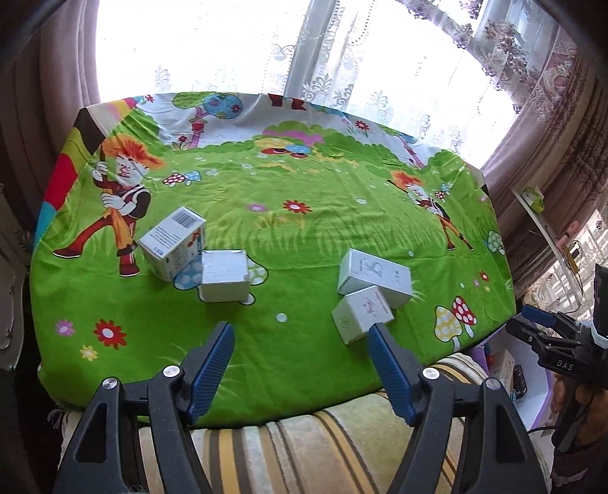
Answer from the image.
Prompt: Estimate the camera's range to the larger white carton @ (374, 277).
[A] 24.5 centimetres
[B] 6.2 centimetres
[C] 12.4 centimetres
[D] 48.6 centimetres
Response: A

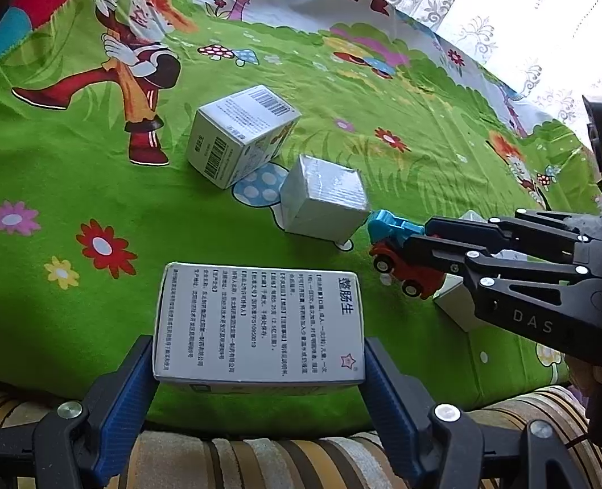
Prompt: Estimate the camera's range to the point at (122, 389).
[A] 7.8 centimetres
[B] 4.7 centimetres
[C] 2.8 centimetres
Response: A

